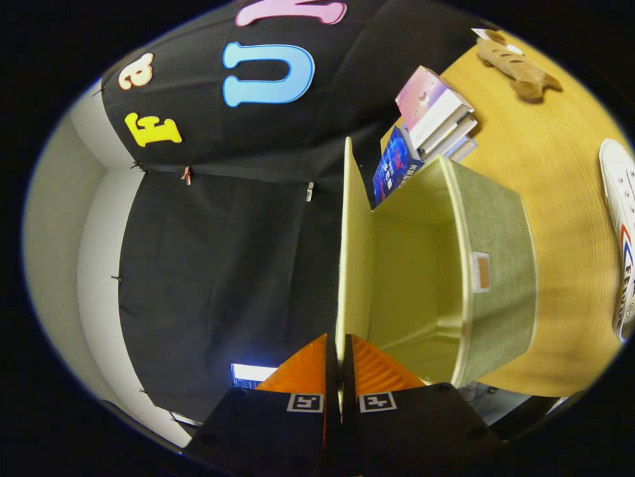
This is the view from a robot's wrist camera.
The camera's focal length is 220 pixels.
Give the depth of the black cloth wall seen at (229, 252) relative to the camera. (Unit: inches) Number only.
39.4

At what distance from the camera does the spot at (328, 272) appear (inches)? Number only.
40.6

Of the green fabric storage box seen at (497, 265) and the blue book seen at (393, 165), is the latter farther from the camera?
yes

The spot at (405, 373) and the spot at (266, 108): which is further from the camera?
spot at (266, 108)

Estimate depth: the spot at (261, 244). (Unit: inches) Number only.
40.6

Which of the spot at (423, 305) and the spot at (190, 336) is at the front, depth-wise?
spot at (423, 305)

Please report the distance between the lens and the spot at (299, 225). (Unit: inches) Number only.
42.3

